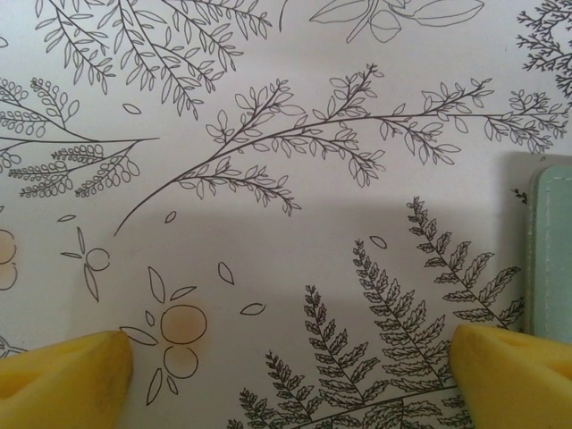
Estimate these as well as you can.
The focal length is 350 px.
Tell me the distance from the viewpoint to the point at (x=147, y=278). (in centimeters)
9.7 cm.
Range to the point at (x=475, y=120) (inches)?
3.9 in.
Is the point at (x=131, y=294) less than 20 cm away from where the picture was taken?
Yes.
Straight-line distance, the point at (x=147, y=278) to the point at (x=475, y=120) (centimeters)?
10.2 cm.
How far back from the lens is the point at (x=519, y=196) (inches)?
3.8 in.
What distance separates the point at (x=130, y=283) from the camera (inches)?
3.8 in.
